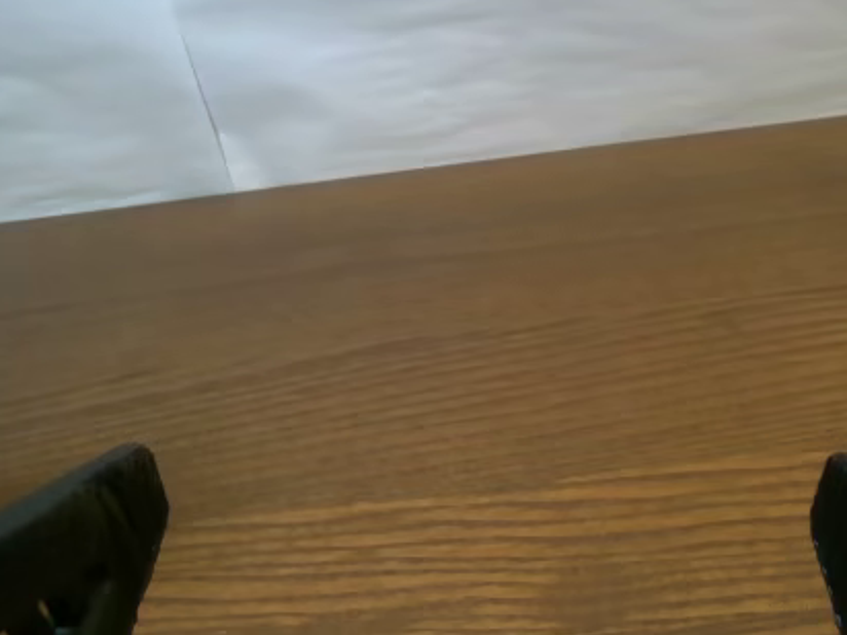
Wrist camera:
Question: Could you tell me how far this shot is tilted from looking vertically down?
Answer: 55°

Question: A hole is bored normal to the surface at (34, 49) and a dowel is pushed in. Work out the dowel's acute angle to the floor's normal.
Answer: 89°

